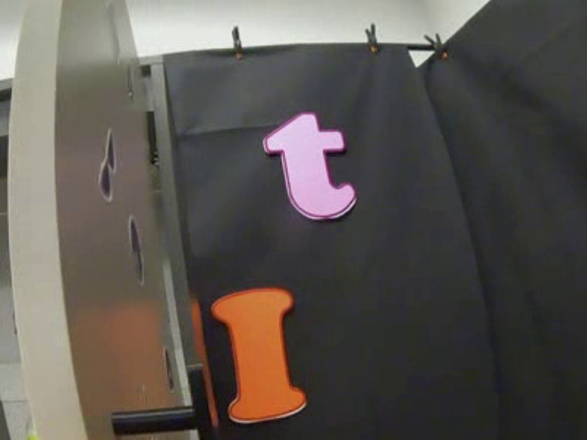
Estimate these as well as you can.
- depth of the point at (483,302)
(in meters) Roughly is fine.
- 1.09 m.
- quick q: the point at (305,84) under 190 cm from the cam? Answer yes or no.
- Yes.
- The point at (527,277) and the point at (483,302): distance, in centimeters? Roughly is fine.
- 15 cm.
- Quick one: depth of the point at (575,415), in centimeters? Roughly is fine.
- 81 cm.
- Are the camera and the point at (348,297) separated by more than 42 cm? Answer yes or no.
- Yes.
